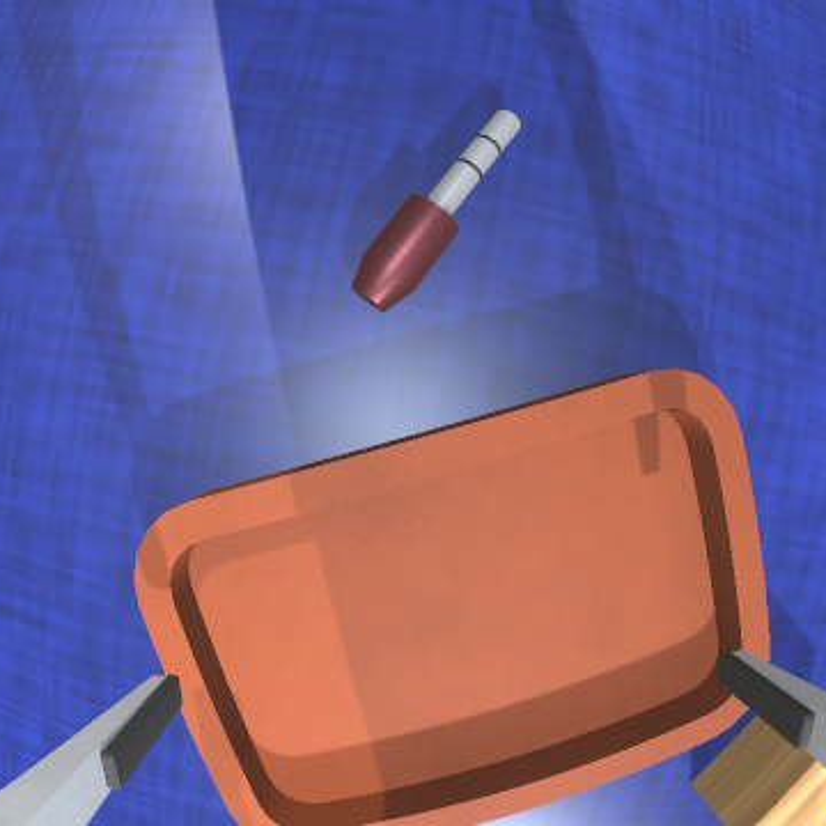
how far do I still have to push forward to be even with the plug
Measure in centimetres.
Answer: 1.6 centimetres.
How much should the claw move across and up or down to aim at the tray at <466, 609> (centimetres)?
Answer: Right 0.4 centimetres, then up 0.7 centimetres.
Where is the plug left-right relative to the gripper fingers, and how far (centimetres)?
Answer: Left 0.5 centimetres.
What lateral offset do the fingertips have to make up to be aligned with the cube?
(A) left 8.2 centimetres (B) right 8.2 centimetres
Answer: B
Sideways move to line up with the spot at <742, 125>, please.
(A) right 8.1 centimetres (B) left 8.1 centimetres
Answer: A
